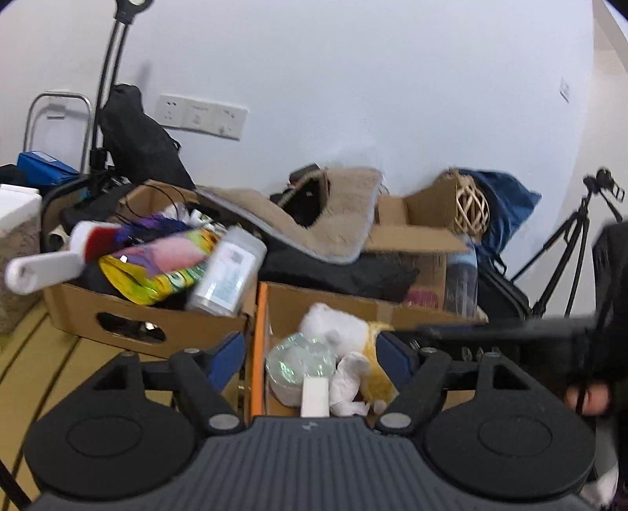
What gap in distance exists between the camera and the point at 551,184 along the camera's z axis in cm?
92.3

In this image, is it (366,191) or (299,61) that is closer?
(366,191)

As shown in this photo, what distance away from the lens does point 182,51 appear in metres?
0.578

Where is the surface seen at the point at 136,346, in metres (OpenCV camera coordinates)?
(-0.168, 0.078, 0.237)

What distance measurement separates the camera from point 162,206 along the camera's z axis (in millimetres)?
462

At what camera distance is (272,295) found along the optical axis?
0.302 m

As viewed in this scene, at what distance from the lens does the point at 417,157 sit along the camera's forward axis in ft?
2.668

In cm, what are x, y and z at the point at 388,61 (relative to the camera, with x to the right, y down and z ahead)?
(22.0, -57.9, 66.9)

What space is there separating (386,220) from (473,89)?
0.571 m

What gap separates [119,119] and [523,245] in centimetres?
145.0

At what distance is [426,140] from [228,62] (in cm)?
61.8

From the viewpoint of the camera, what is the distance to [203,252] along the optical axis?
1.089 feet

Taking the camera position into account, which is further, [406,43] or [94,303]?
[406,43]

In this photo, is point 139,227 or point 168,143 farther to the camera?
point 168,143

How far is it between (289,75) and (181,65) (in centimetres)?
30.1

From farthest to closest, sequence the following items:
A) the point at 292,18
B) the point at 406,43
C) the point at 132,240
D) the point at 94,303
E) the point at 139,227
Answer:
the point at 406,43, the point at 292,18, the point at 139,227, the point at 132,240, the point at 94,303

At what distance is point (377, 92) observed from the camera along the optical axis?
71.1 centimetres

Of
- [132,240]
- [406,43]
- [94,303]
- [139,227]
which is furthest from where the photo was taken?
[406,43]

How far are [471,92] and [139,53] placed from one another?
1018mm

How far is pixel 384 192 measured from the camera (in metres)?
0.828

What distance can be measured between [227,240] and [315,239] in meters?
0.181

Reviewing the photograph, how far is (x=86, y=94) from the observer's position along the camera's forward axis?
1.828ft

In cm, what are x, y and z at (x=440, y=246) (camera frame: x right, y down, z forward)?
(20.8, -2.9, 43.9)
